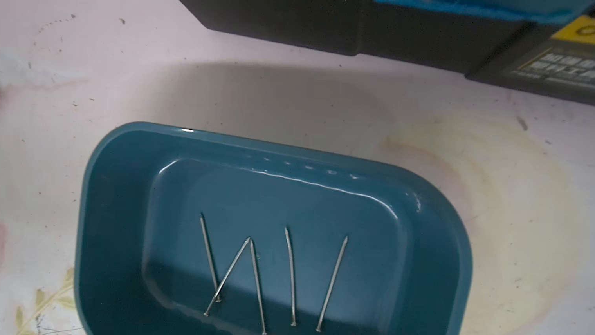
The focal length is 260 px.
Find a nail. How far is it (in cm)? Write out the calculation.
Location: (346, 235)
Opposite edges: (317, 331), (346, 235)
Size in the image = √((346 − 317)² + (331 − 235)²) = 100 px
Physical size ≈ 7.6 cm
Depth = focal length × physical size ÷ size in the image = 260 × 7.6 ÷ 100 = 19.8 cm
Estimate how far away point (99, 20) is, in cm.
25.7
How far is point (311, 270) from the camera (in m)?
0.211
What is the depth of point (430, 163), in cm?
18.6
